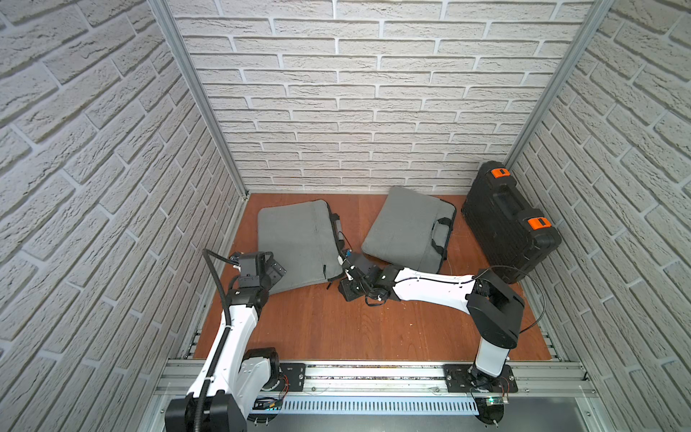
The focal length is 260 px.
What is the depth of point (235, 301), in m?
0.567
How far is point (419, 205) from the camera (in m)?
1.161
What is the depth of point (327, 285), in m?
0.934
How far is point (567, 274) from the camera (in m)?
0.827
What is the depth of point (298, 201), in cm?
121.1
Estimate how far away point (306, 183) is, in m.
1.240
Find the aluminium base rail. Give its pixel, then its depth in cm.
(392, 378), 76.7 cm
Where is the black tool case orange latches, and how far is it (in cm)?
(509, 232), 85.5 cm
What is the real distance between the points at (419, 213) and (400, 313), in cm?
42.4
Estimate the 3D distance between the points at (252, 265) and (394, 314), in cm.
50.2
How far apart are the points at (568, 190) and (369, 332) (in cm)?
77.5
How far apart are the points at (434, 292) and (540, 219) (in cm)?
47.8
